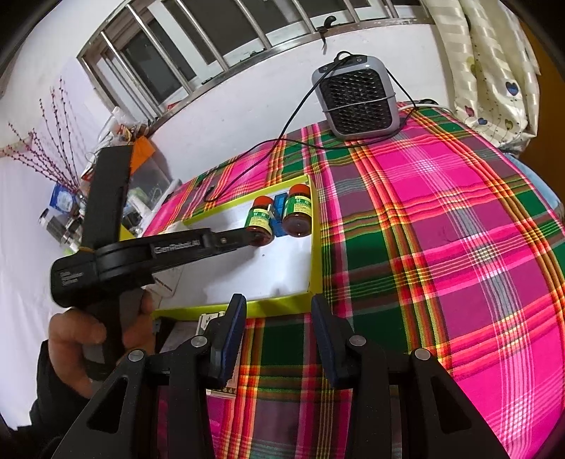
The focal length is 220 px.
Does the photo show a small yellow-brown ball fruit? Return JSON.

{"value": false}

Give a pixel on the tray, and its distance along the optical axis in millimeters. Return JSON.

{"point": [283, 306], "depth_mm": 162}

